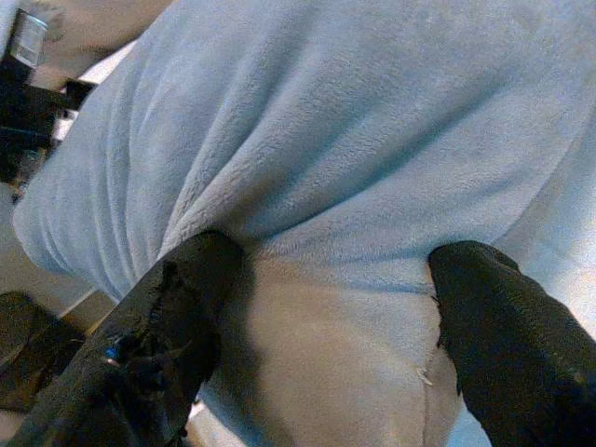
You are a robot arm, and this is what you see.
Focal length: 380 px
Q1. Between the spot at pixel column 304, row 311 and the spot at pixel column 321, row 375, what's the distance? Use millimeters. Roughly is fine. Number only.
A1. 16

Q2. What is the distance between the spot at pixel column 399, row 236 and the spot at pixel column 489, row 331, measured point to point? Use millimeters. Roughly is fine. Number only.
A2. 30

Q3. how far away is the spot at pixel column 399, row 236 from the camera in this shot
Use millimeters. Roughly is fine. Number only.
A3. 94

